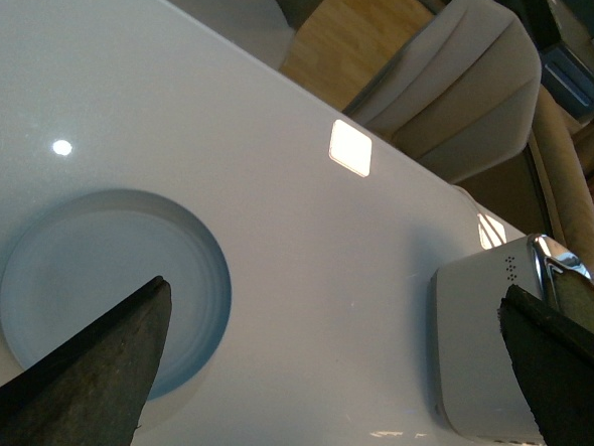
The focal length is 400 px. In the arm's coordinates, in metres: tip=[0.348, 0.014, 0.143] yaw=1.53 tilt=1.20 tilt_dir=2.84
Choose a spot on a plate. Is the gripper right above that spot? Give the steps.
Plate: at (107, 284)
Going straight down, the gripper lands at: (81, 418)
Gap right in the picture ~ -0.011 m (measured in the arm's xy plane; from this camera angle, the point appears right of the landing spot)
Gap up in the picture ~ 0.108 m
Picture right, in the arm's axes = (cos(yaw), sin(yaw)) = (cos(1.53), sin(1.53)) = (0.041, 0.999)
Picture up, in the arm's axes = (-sin(yaw), cos(yaw)) = (-0.999, 0.041)
Move = gap right * picture right + gap up * picture up = -0.011 * (0.041, 0.999) + 0.108 * (-0.999, 0.041) = (-0.108, -0.007) m
Target = tip + move = (0.348, 0.014) + (-0.108, -0.007) = (0.240, 0.007) m
Length of the move = sqrt((-0.108)**2 + (-0.007)**2) = 0.108 m
Lined up (within 0.02 m)? 0.108 >= 0.02, so no
